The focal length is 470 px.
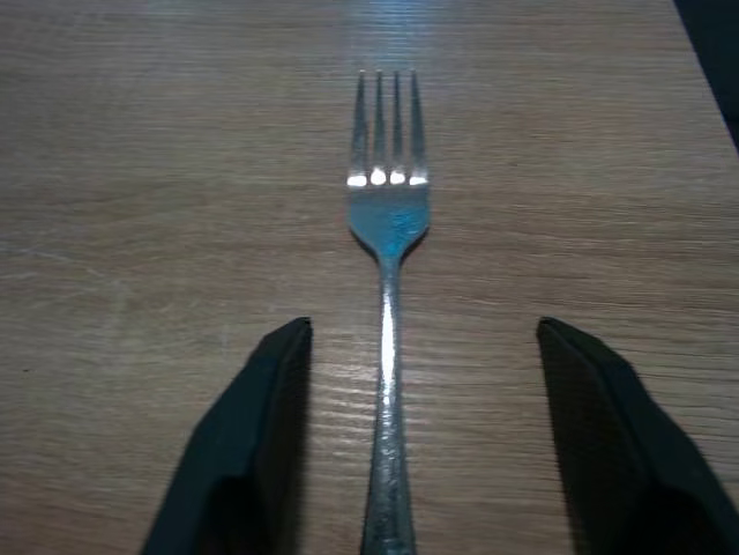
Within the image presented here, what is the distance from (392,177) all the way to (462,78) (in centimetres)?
4.8

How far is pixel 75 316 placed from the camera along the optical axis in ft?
0.362

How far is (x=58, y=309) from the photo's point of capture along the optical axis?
11.1 centimetres

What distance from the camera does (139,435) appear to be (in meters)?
0.097

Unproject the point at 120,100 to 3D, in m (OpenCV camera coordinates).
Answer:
(-0.079, -0.052, 0.144)

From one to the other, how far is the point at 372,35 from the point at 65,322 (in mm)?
126

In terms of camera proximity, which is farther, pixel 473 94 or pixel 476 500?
pixel 473 94

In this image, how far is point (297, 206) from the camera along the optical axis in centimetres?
12.5

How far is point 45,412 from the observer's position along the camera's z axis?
9.9 cm

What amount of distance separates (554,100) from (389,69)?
5.1cm

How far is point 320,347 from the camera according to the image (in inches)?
4.14

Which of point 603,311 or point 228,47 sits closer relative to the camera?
point 603,311

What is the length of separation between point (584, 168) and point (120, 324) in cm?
12.5

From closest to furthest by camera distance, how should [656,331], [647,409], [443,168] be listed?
1. [647,409]
2. [656,331]
3. [443,168]

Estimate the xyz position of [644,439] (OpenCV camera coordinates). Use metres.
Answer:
(0.040, 0.025, 0.069)

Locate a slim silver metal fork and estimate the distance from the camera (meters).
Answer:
[389, 289], 0.107 meters

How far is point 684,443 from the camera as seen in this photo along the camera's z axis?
0.072 m

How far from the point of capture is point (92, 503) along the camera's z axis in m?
0.091
